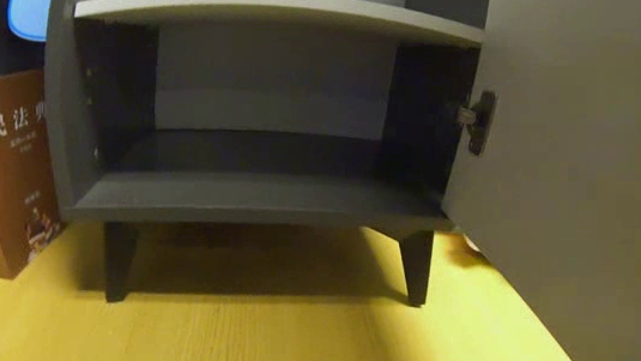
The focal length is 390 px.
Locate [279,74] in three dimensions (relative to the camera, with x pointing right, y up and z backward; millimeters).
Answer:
(-58, 184, -559)

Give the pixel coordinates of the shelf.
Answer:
[273,13]

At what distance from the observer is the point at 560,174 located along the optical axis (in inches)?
8.08

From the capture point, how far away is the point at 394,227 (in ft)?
1.066

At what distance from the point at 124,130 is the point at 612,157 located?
0.456m

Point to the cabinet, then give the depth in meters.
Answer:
(261, 76), 0.556 meters

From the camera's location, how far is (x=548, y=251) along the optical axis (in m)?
0.205

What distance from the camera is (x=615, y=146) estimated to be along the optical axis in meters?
0.163

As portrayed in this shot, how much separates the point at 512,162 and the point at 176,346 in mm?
321

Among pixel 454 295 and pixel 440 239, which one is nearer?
pixel 454 295

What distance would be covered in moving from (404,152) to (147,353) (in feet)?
1.293

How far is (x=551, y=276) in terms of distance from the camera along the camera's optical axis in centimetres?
19.7

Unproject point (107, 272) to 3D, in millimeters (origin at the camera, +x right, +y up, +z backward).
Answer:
(-214, -93, -330)

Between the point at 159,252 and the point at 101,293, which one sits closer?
the point at 101,293

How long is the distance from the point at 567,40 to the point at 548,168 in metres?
0.101

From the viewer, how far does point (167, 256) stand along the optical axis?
1.374 ft

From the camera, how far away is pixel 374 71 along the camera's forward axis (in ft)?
1.885

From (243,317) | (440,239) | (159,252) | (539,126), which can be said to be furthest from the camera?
(440,239)

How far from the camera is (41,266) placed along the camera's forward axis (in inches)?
14.54
